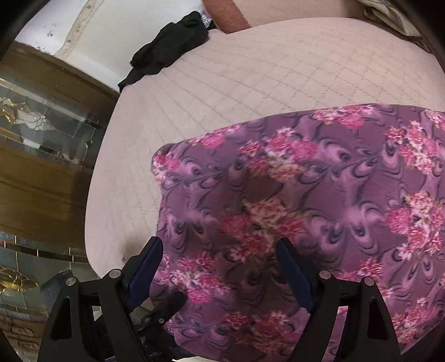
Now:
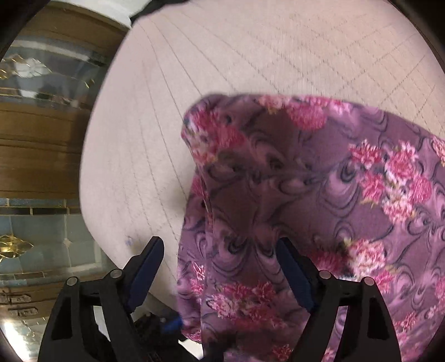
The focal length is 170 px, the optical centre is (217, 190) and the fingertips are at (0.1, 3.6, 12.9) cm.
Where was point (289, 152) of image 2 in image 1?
[204, 163]
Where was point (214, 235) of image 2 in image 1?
[169, 225]
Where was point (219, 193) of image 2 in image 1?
[168, 197]
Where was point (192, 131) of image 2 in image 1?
[155, 166]
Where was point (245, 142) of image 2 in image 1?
[180, 164]
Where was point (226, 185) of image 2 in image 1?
[170, 191]
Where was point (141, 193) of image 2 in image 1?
[133, 219]
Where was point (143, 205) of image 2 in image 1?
[134, 227]
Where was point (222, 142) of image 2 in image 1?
[168, 168]
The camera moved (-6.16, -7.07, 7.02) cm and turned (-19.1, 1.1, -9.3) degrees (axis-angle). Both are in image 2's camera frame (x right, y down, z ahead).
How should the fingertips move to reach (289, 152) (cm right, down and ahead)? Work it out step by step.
Match in image 1: (204, 163)
Lens distortion: too large to triangulate
Estimated depth ≈ 11.5 cm
Right of the camera ≈ 5.3 cm
Down from the camera ≈ -2.8 cm
From the fingertips = (right, down, depth) − fingertips = (5.3, -2.8, 11.5) − (0.1, 3.6, 12.9) = (5.2, -6.4, -1.4) cm
Between the fingers? no
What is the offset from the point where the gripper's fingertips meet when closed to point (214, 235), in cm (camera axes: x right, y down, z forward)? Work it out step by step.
Match in image 1: (169, 225)
Lens distortion: small
With the camera's turn undone = (169, 225) rotated by (19.1, -1.1, 9.3) degrees = (165, 159)
Shift in y = 159 − 235 = -76 px
Pixels from centre = 159 − 190 = -31 px
Depth = (focal length × move down − pixels from centre × move ahead) / shift = (170 × (-7.07) − (-31) × 7.02) / (-76) = (-1201.9 − (-217.62)) / (-76) = -984.28 / (-76) = 13.0 cm
Right of the camera = (x − centre x) × depth / focal length = (214 − 217) × 13.0 / 170 = -0.2 cm
Down from the camera = (y − centre y) × depth / focal length = (235 − 190) × 13.0 / 170 = 3.4 cm
From the fingertips = (right, down, depth) − fingertips = (-0.2, 3.4, 13.0) − (0.1, 3.6, 12.9) = (-0.3, -0.2, 0.1) cm
Between the fingers? yes
